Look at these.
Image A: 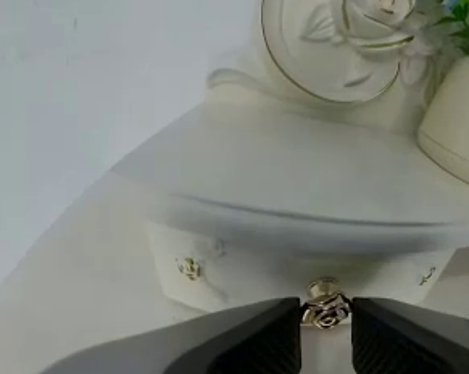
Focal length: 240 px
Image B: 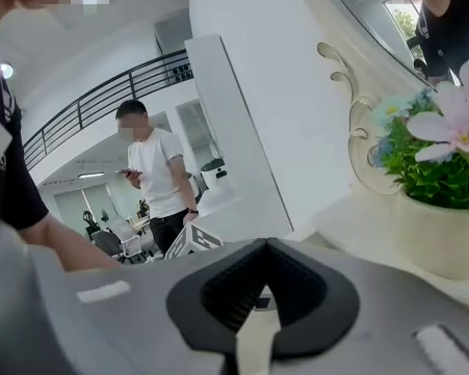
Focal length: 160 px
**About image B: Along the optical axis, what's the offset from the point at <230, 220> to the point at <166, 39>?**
by 179.9 centimeters

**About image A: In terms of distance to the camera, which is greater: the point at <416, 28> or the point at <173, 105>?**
That's the point at <173, 105>.

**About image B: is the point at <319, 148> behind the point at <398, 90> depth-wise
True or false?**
True

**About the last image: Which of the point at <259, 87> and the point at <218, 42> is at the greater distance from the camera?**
The point at <218, 42>, by depth.

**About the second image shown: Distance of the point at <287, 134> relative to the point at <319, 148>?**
20.7 centimeters

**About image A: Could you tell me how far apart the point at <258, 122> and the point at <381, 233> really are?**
That's roughly 11.6 centimeters.

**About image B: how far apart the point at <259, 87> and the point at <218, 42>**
Roughly 63.3 centimeters.

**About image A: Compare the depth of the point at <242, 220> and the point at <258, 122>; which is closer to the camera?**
It looks like the point at <242, 220> is nearer.

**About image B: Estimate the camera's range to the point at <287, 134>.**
57.4 centimeters from the camera.

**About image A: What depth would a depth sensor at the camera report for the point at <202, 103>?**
That's 20.8 centimeters.

